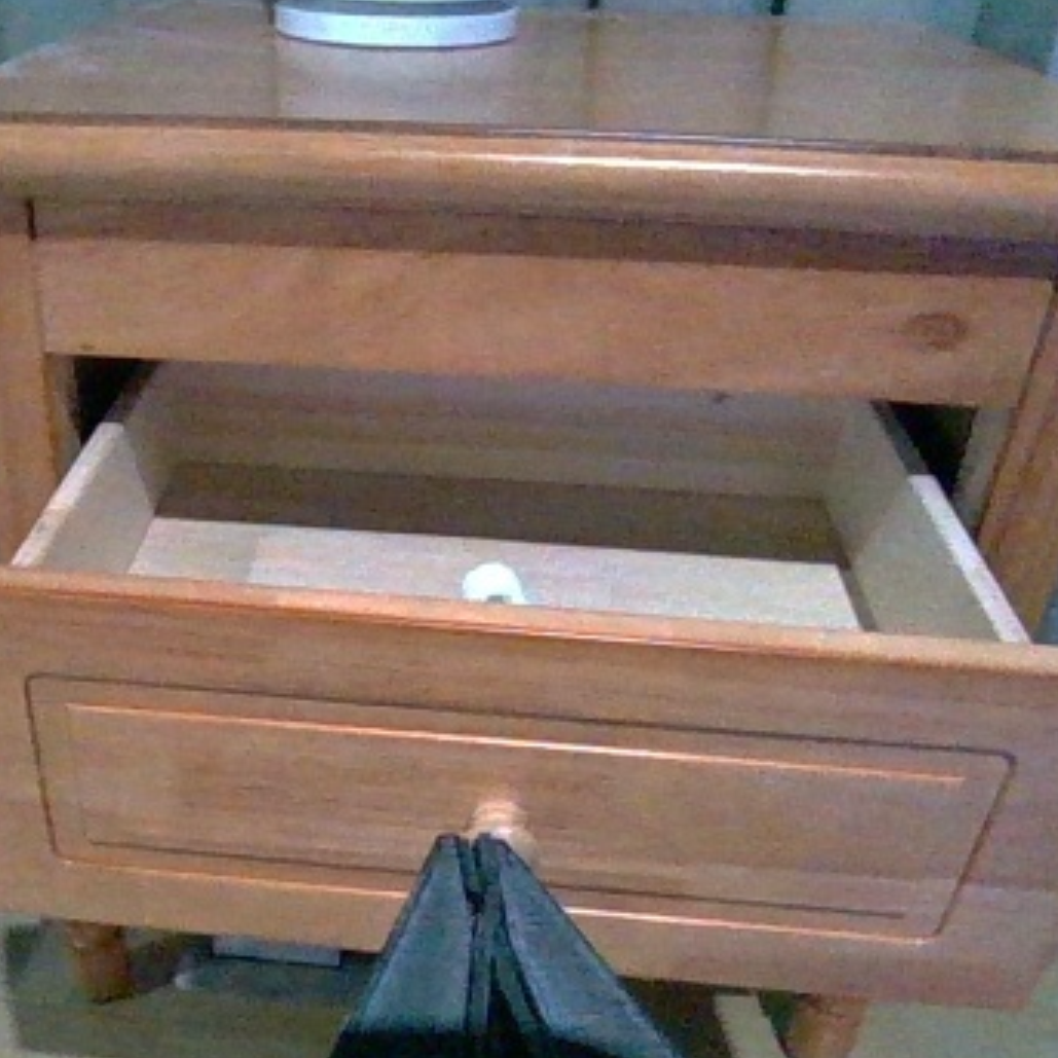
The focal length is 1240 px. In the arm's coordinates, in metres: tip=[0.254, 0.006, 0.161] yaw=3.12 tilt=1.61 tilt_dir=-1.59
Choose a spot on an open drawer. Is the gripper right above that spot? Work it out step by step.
Open drawer: at (140, 763)
Spot straight below the gripper: below the picture
Gap right in the picture ≈ -0.071 m
Gap up in the picture ≈ 0.247 m
Picture right, in the arm's axes = (cos(yaw), sin(yaw)) = (cos(3.12), sin(3.12)) = (-1.000, 0.022)
Picture up, in the arm's axes = (-sin(yaw), cos(yaw)) = (-0.022, -1.000)
Move = gap right · picture right + gap up · picture up = -0.071 · (-1.000, 0.022) + 0.247 · (-0.022, -1.000) = (0.066, -0.249) m
Goal = tip + move = (0.254, 0.006) + (0.066, -0.249) = (0.320, -0.243) m
Length of the move = √(0.066² + (-0.249)²) = 0.258 m
Lined up (within 0.02 m)? 0.258 ≥ 0.02, so no
